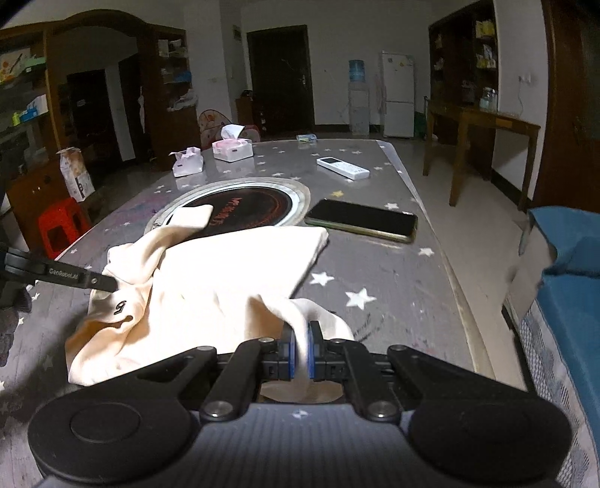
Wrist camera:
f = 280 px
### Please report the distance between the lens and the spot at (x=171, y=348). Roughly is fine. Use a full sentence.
From where the picture was taken, the spot at (x=171, y=348) is about 21 cm away.

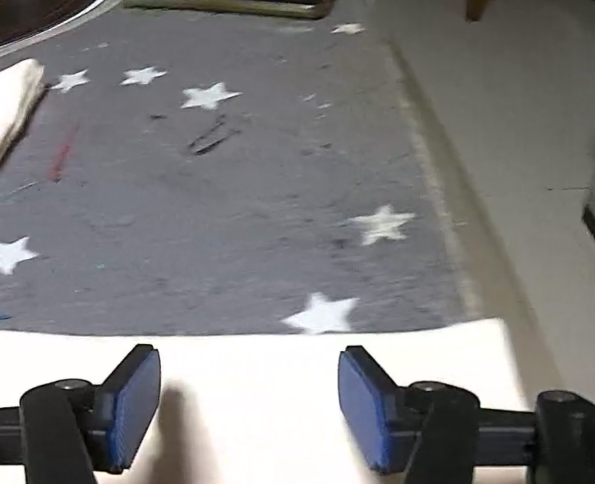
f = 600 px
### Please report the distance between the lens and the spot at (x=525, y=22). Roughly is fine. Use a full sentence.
From where the picture was taken, the spot at (x=525, y=22) is about 212 cm away.

